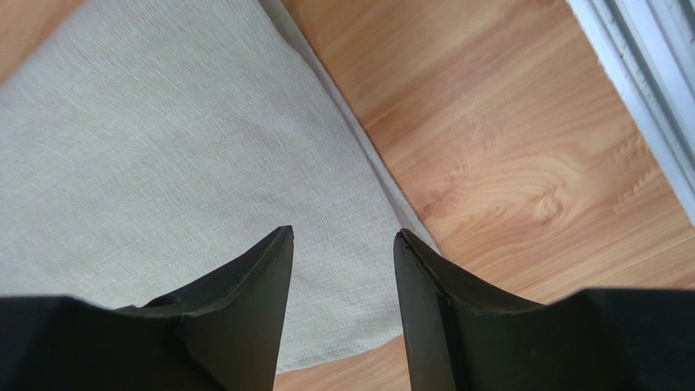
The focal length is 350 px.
**Estimate the distance between the camera and the point at [81, 48].**
173 mm

**depth of the point at [274, 361]**
113 mm

**Need depth of the point at [612, 257] from the camera.**
193 mm

**Let me know how far beyond the point at [65, 336] the point at [112, 181] sits along the viewing direction.**
173 mm

